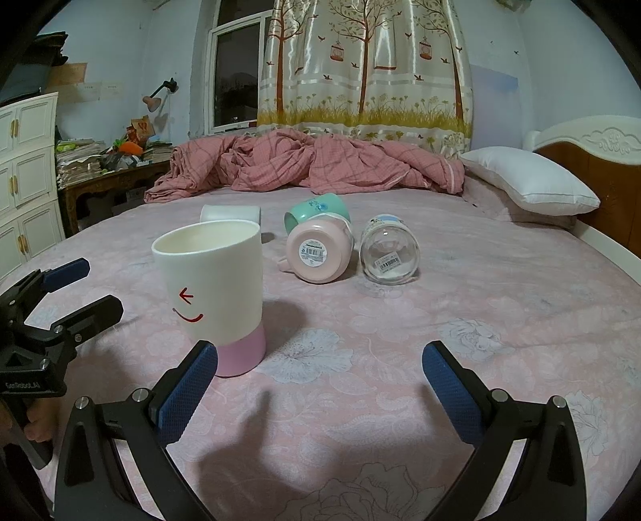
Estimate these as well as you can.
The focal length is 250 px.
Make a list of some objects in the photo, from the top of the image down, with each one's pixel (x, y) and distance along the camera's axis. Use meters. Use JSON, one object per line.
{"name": "paper stack", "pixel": [156, 151], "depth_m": 1.297}
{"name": "pink blanket", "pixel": [276, 159], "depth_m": 0.991}
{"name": "teal cup", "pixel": [330, 202], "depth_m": 0.405}
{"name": "white cup", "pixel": [209, 213], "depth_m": 0.404}
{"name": "pink mug", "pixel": [319, 249], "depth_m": 0.295}
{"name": "clear glass jar", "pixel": [390, 252], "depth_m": 0.297}
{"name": "white cup", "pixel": [212, 271], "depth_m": 0.128}

